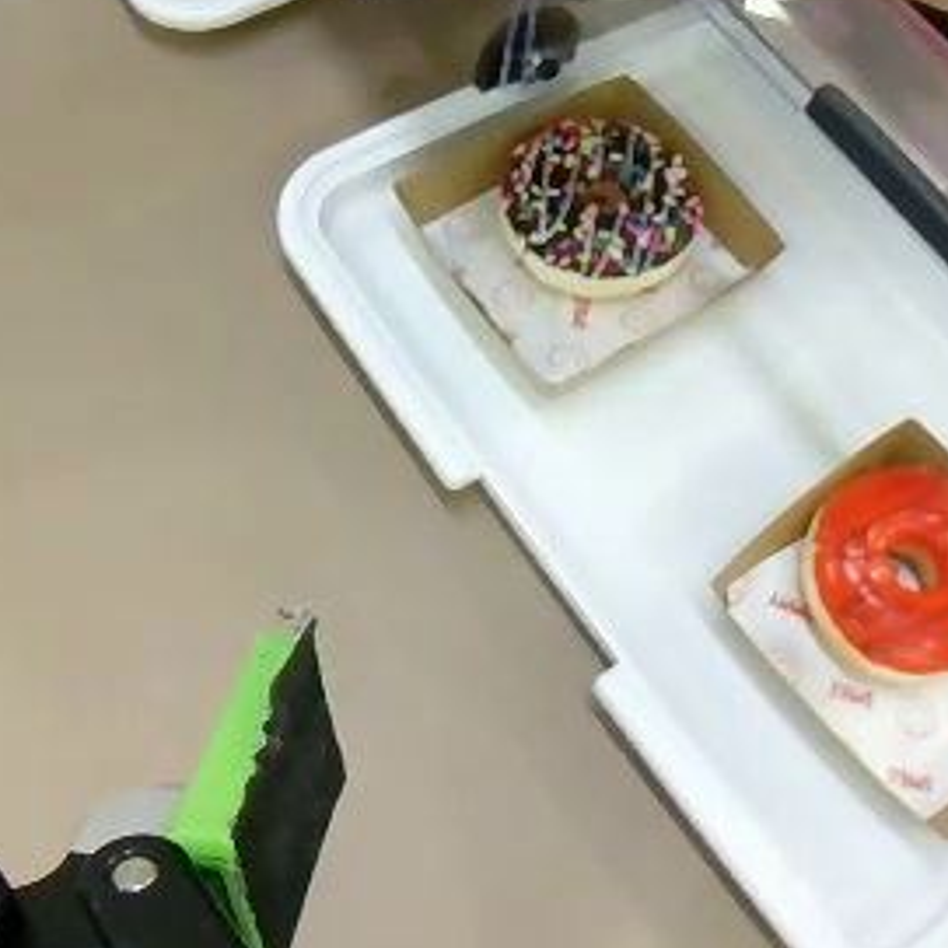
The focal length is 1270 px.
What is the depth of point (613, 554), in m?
0.531
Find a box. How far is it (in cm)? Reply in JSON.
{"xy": [463, 169], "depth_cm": 60.3}
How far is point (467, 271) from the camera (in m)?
0.576
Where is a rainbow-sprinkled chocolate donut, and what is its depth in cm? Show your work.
Location: (596, 197)
Edge pixels: (501, 209), (701, 209)
Size in pixels = 701 - 501 = 200 px
Physical size ≈ 9.4 cm
Distance from the camera = focal length * physical size / size in pixels = 1270 * 9.4 / 200 = 59.7 cm
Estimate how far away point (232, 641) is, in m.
0.490
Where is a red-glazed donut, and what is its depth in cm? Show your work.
Location: (900, 519)
Edge pixels: (879, 470), (931, 677)
Size in pixels = sqrt((931 - 879)^2 + (677 - 470)^2) = 213 px
Physical size ≈ 9.2 cm
Distance from the camera = focal length * physical size / size in pixels = 1270 * 9.2 / 213 = 54.9 cm
